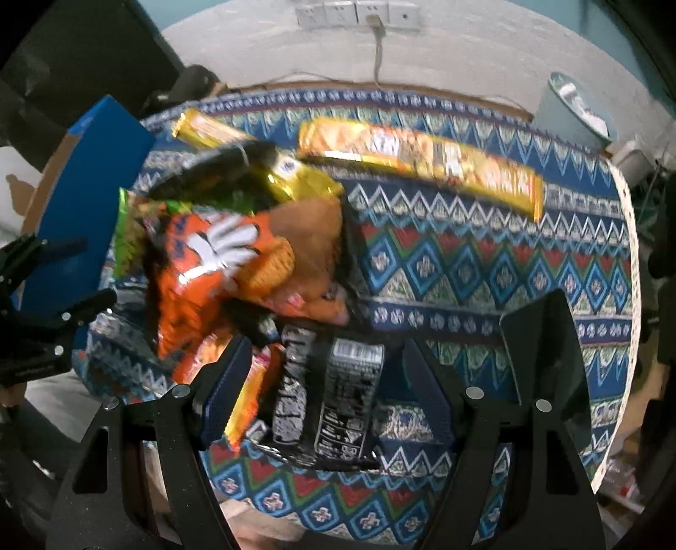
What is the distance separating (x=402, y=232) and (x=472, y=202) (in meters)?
0.07

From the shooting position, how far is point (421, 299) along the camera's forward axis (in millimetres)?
190

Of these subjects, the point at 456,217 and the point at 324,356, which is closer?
the point at 324,356

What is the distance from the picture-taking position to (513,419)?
5.7cm

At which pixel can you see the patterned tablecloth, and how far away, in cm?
(486, 271), 18.3 cm

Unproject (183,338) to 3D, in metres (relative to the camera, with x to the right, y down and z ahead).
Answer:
(-0.094, 0.041, 0.148)

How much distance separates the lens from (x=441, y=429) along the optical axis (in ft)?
0.22

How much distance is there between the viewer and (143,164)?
9.87 inches

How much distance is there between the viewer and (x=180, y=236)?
0.14 meters

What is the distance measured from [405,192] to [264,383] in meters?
0.18

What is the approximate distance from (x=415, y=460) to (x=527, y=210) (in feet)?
0.70

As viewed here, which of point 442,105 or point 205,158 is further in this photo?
point 442,105

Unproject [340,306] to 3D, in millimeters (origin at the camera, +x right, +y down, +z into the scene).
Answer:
(8, 21, 177)

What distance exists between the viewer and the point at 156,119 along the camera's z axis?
291 millimetres

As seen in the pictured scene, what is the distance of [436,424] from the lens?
70mm

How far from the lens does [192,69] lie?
0.62 metres

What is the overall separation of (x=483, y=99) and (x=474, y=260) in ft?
2.54
